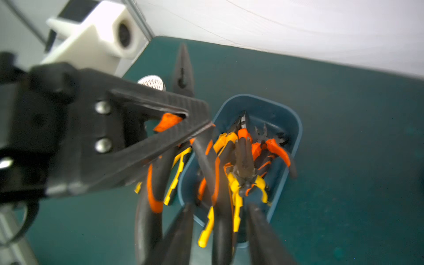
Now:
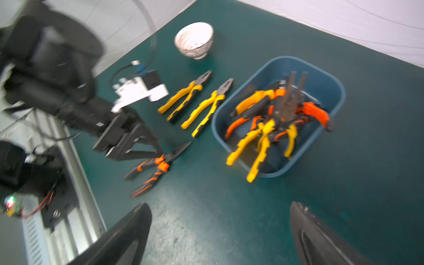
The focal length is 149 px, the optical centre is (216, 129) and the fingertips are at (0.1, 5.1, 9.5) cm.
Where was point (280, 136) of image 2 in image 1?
[249, 190]
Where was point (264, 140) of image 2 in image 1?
[236, 197]
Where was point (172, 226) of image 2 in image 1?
out of view
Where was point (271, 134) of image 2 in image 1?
[240, 191]
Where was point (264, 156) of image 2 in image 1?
[239, 220]
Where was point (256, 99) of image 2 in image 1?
[222, 145]
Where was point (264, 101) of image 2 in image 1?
[229, 147]
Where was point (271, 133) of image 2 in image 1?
[240, 191]
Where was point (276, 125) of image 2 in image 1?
[240, 184]
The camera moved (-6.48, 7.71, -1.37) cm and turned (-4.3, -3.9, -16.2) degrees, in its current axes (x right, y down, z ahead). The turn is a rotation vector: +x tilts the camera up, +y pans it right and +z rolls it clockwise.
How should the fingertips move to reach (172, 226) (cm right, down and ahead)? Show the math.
Same point in image 1: out of view, so can't triangulate
Depth by eye ≈ 28.7 cm
Right of the camera ≈ -8.5 cm
Down from the camera ≈ 17.6 cm
From the fingertips = (right, down, depth) - fingertips = (-8.5, 17.6, 28.7) - (0.1, 5.1, 9.5) = (-8.6, 12.5, 19.2) cm
If I closed now, would that point be between the fingertips? no
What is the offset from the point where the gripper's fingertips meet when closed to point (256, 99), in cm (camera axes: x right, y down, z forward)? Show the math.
Same point in image 1: (222, 145)
Lens distortion: small, but non-square pixels can throw off triangulation
Depth by eye ≈ 32.1 cm
Right of the camera ≈ 8.7 cm
Down from the camera ≈ -5.9 cm
From the fingertips = (right, down, depth) - fingertips = (8.7, -5.9, 32.1) - (0.1, 5.1, 9.5) = (8.6, -11.0, 22.6) cm
If I closed now, would that point be between the fingertips? no
